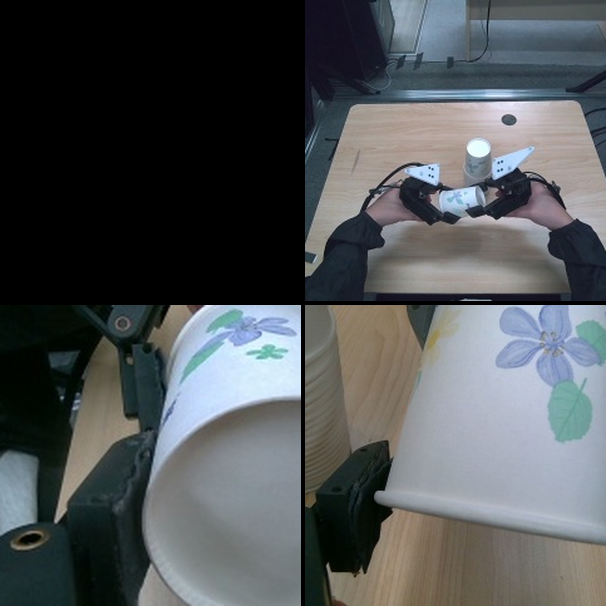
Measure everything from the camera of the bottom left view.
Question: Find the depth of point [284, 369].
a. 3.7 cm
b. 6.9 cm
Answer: b. 6.9 cm

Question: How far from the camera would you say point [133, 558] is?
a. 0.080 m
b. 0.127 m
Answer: a. 0.080 m

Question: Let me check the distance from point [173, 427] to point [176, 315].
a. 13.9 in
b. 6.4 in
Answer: a. 13.9 in

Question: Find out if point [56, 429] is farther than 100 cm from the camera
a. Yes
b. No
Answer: b. No

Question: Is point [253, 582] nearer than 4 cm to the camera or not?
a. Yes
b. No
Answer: b. No

